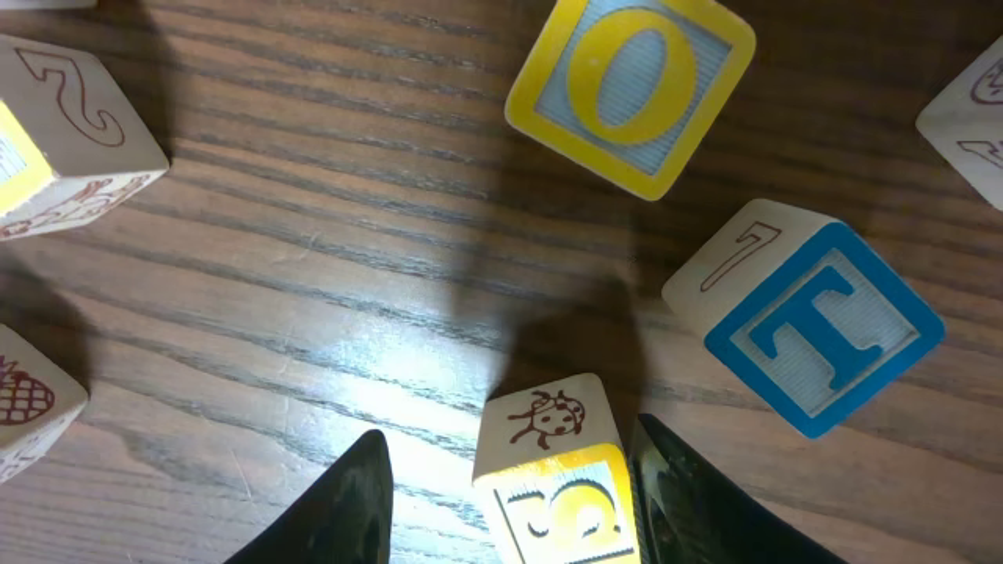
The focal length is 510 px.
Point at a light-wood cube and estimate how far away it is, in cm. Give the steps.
Pixel: (552, 477)
Endpoints: (482, 500), (626, 463)
Apparent size = sqrt((626 - 482)^2 + (500 - 463)^2) = 149 px
Physical size: about 2.9 cm
Distance = focal length * physical size / apparent size = 510 * 2.9 / 149 = 9.9 cm
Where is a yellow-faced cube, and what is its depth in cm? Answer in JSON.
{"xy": [635, 65], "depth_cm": 7.8}
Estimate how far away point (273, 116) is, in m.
0.11
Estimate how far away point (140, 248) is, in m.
0.12
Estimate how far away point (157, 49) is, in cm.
11.1
